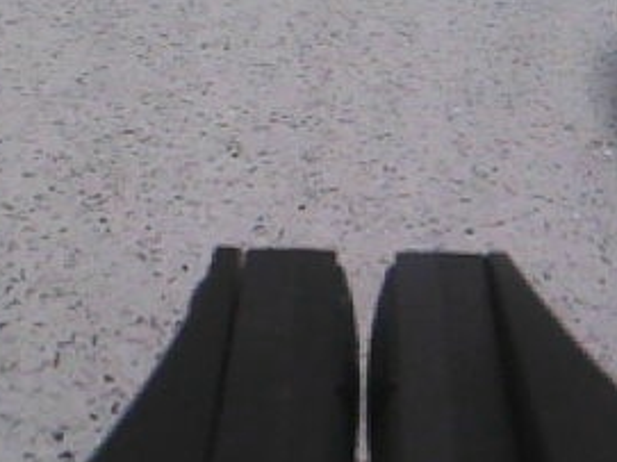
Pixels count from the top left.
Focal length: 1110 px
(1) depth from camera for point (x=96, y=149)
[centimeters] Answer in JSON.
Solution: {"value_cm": 28.6}
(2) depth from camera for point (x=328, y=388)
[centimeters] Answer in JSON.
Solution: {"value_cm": 9.3}
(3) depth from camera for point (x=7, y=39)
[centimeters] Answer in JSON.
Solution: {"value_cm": 33.4}
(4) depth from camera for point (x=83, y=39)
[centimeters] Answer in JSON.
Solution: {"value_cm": 33.8}
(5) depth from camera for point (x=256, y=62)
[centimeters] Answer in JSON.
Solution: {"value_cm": 33.5}
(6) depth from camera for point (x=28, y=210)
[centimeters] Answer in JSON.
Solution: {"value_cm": 26.1}
